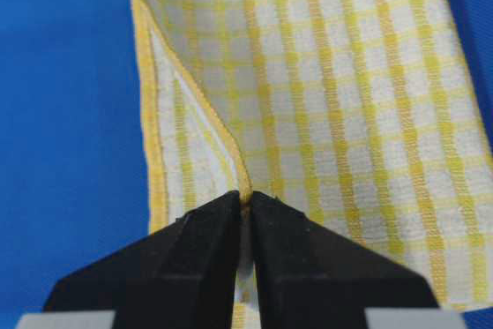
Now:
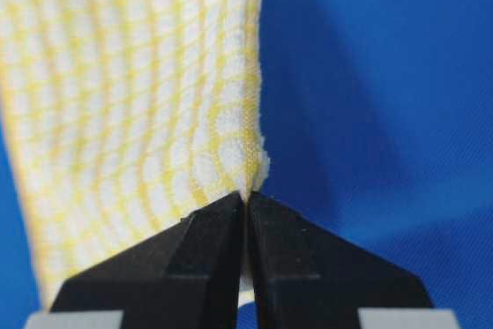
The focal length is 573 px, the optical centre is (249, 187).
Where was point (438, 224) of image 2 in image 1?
out of view
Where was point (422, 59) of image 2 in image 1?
out of view
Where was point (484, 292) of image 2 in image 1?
out of view
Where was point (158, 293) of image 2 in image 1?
on the gripper
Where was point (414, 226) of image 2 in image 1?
out of view
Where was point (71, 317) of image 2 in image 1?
on the gripper
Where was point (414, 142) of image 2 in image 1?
out of view
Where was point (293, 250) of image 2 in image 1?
on the gripper
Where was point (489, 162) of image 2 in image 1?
out of view
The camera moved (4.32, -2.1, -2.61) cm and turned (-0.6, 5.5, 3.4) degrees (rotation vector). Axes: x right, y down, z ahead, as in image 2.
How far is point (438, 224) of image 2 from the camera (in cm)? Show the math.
In image 1: out of view, so can't triangulate
Estimated depth ~ 22.6 cm
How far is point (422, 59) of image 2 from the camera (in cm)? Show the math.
In image 1: out of view, so can't triangulate
Estimated depth ~ 24.2 cm
